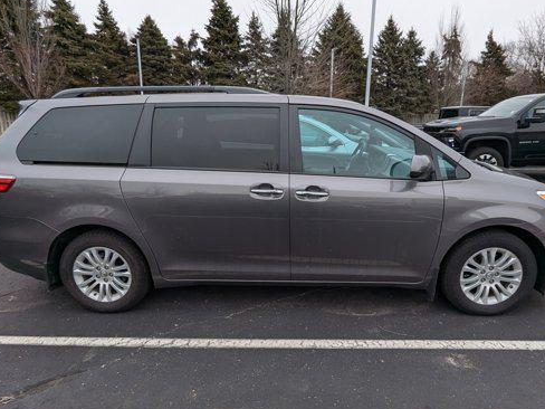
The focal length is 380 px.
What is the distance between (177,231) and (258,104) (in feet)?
4.06

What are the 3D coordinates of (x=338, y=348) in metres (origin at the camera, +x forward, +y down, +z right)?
(2.81, 1.06, 0.49)

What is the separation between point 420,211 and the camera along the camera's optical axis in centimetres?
297

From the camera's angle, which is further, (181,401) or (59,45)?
(59,45)

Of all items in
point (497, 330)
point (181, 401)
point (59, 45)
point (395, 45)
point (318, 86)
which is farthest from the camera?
point (395, 45)

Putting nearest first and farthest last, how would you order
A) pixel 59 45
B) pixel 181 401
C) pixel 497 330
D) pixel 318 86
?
pixel 181 401
pixel 497 330
pixel 318 86
pixel 59 45

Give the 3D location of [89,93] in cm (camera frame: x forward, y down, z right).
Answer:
(359, -103, -168)

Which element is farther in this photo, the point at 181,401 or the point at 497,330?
the point at 497,330

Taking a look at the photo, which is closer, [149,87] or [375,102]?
[149,87]

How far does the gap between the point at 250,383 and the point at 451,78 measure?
1513 inches

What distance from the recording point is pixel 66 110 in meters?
3.30

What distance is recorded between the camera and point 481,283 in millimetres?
3129

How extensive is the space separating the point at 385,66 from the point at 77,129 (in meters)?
39.2

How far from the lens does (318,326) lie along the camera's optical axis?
309 cm

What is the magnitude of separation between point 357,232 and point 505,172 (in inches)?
59.5

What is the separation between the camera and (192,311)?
339 cm

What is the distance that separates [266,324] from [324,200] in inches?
44.3

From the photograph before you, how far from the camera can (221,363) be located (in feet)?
8.79

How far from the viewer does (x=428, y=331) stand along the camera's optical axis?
2.98 metres

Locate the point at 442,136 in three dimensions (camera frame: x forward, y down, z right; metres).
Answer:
(8.11, -1.46, 3.69)

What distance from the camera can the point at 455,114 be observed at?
19292mm

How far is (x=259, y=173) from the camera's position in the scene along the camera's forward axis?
3047 mm

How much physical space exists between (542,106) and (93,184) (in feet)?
28.7
